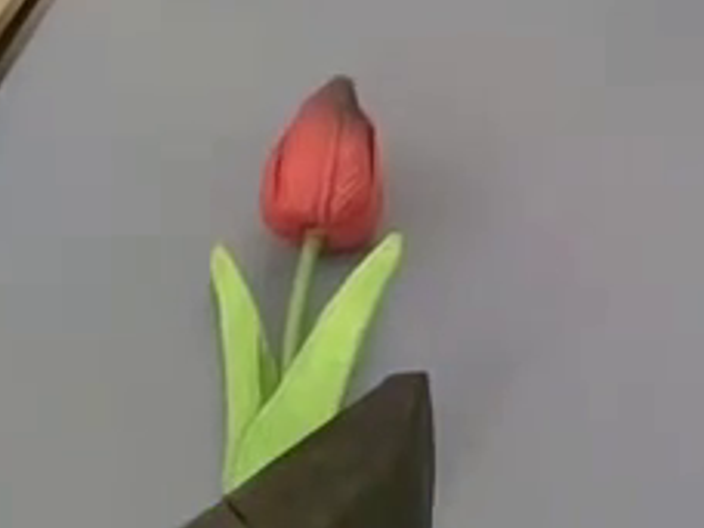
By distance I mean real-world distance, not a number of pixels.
The distance separating the point at (174, 208) and the point at (236, 362) is roughly 7.4 centimeters.
The point at (492, 233) is at a depth of 28.9 centimeters.
Looking through the camera, the point at (162, 63) is about 37.5 centimeters away.
